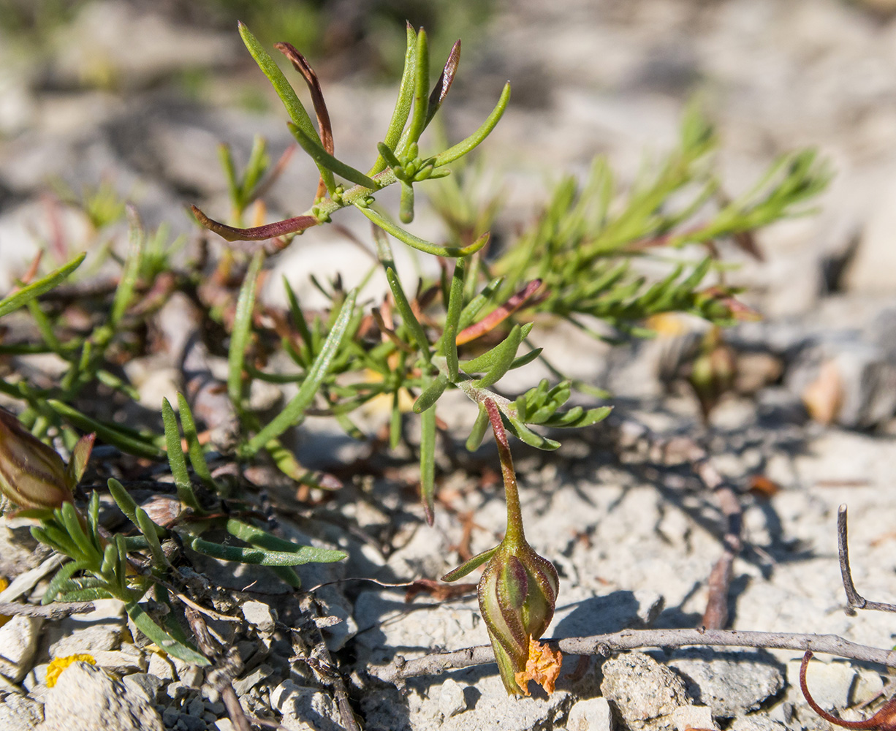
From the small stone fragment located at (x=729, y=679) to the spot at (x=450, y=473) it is 4.9 cm.
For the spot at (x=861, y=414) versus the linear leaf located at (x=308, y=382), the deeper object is the spot at (x=861, y=414).
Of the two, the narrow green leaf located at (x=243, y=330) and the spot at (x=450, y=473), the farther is the spot at (x=450, y=473).
